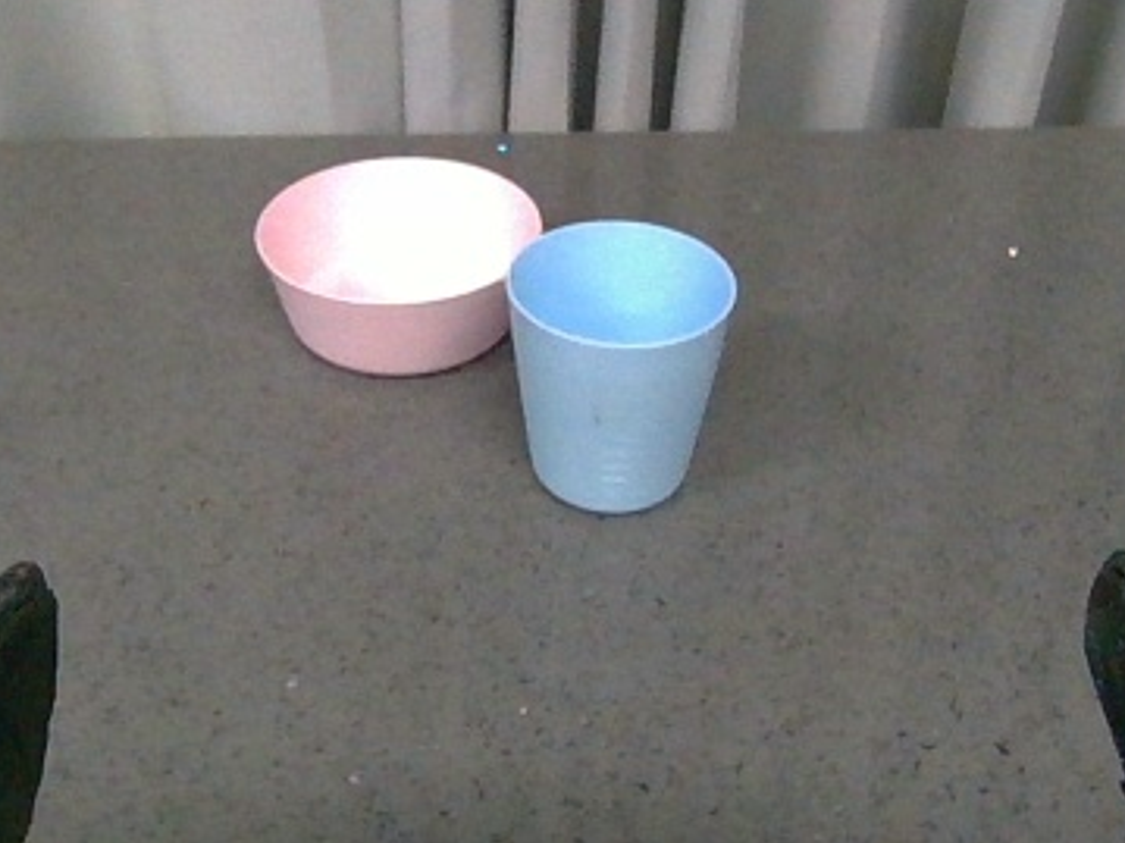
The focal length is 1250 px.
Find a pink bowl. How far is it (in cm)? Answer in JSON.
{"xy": [390, 252], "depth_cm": 58.1}
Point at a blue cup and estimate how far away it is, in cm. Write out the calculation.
Position in the image: (622, 299)
Opposite edges: (622, 224), (622, 512)
Size in pixels = 512 - 224 = 288 px
True size ≈ 10.3 cm
Distance from the camera = focal length · true size / size in pixels = 1250 · 10.3 / 288 = 44.7 cm
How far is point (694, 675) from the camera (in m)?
0.381
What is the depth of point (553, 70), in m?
0.691
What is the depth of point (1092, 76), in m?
0.708
